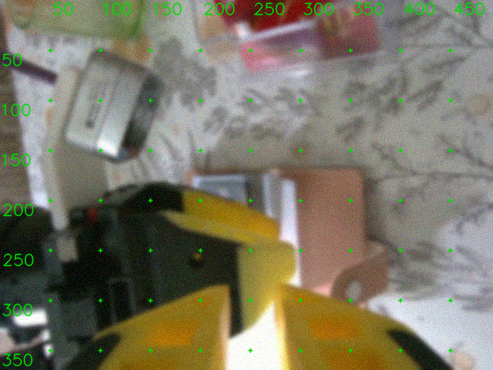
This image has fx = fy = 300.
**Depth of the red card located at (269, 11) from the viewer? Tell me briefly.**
Depth: 16.4 cm.

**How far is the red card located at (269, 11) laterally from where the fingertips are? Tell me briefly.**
Close to 1.1 cm right.

